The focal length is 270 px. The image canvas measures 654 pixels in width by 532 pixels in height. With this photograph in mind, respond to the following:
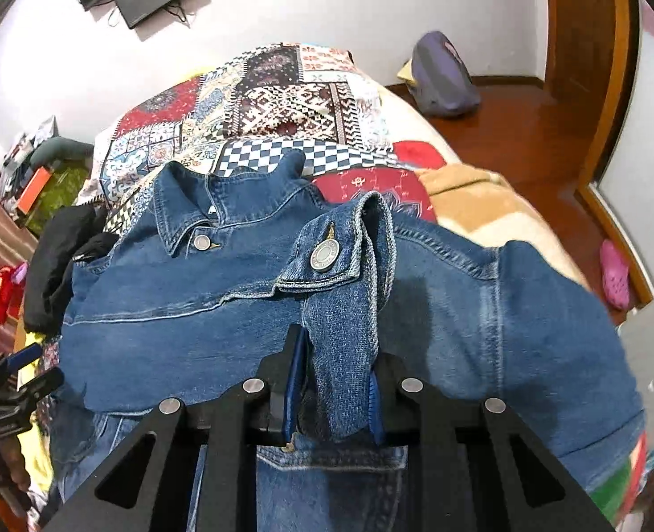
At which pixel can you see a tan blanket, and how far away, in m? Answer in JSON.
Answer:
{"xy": [479, 211], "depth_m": 0.228}

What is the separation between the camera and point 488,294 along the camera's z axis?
0.17 metres

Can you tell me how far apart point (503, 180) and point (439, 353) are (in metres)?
0.26

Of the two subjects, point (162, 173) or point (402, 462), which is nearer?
point (402, 462)

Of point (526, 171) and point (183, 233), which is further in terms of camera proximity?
point (526, 171)

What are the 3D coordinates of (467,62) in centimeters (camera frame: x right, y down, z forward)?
(84.1, -121.7, 114.6)

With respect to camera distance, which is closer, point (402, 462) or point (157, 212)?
point (402, 462)

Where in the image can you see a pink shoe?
(615, 274)

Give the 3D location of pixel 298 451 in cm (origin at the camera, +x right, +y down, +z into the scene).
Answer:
(-1.7, 11.0, 13.5)

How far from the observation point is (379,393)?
75 millimetres

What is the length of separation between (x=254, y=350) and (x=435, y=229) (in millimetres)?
169

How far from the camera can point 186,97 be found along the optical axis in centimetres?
56.6

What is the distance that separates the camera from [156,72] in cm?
96.8

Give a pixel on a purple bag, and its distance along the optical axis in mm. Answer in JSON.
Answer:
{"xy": [443, 77], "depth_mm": 1002}

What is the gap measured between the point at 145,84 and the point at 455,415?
1.73m

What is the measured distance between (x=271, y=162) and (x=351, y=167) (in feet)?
0.36

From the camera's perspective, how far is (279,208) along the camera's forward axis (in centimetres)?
26.0

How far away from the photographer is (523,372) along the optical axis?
129mm

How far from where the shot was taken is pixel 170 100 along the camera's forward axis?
0.56 m

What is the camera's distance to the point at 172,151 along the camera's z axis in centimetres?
51.9
